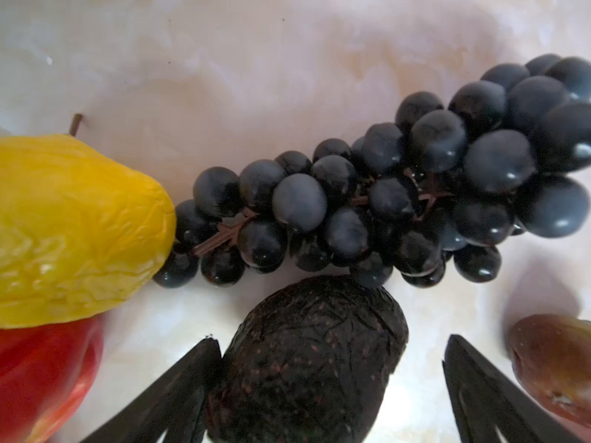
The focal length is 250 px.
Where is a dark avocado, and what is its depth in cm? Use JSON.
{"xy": [308, 360], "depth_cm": 7.7}
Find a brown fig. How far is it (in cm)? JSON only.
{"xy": [577, 368], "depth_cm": 11.3}
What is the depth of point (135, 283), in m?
0.076
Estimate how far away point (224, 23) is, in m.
0.107
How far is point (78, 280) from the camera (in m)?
0.062
